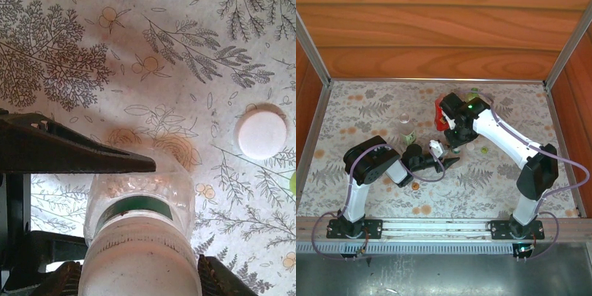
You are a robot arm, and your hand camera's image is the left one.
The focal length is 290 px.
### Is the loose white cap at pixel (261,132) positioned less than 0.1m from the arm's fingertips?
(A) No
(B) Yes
(A) No

